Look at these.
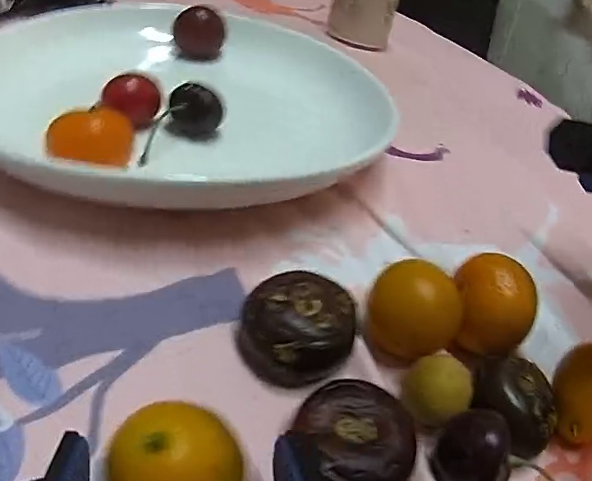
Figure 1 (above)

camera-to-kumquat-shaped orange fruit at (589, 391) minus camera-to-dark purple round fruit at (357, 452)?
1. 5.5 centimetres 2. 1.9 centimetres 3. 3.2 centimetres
3
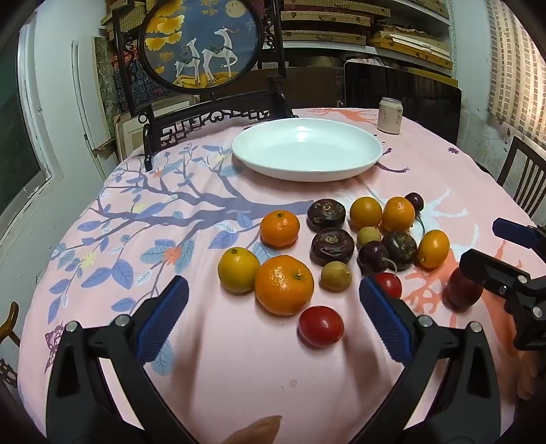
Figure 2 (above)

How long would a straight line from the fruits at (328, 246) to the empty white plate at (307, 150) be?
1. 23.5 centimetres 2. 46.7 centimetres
1
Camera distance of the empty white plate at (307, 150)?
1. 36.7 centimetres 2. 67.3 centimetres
1
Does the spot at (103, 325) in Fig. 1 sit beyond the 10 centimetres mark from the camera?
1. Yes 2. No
1
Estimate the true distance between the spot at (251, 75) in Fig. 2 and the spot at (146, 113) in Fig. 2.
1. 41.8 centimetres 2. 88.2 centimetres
2
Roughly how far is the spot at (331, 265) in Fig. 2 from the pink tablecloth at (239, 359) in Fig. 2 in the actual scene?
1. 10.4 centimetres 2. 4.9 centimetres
1
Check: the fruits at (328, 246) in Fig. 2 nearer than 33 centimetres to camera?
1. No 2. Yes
2
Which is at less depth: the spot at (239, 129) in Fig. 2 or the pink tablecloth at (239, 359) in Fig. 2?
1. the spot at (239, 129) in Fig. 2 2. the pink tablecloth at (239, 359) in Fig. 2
2
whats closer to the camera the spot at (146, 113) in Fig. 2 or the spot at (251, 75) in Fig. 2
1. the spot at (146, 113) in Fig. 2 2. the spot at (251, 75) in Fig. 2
1
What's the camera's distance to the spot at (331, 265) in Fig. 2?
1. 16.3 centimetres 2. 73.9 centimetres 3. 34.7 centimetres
1
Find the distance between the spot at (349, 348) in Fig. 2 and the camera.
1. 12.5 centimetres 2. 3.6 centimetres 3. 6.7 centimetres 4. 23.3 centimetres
1
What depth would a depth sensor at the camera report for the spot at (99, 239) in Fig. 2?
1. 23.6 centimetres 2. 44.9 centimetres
1
